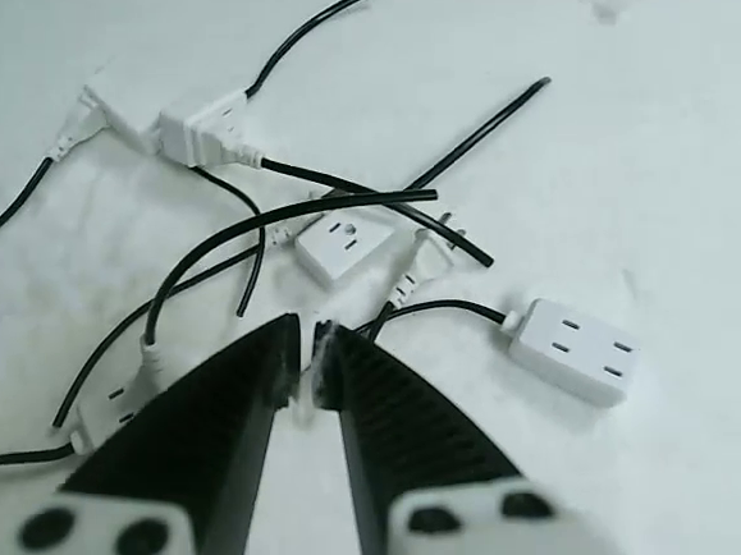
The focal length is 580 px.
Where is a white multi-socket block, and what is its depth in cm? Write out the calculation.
Pixel: (571, 348)
Endpoints: (559, 386), (593, 319)
Apparent span = √((593 - 559)² + (386 - 319)²) = 75 px
Physical span ≈ 3.2 cm
Distance = focal length × physical span / apparent span = 580 × 3.2 / 75 = 24.7 cm
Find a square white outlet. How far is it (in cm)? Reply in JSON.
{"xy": [339, 246], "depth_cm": 26.4}
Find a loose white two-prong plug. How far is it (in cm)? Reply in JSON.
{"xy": [433, 250], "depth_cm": 26.3}
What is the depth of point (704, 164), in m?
0.288
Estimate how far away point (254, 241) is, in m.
0.295
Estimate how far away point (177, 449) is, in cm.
9.0
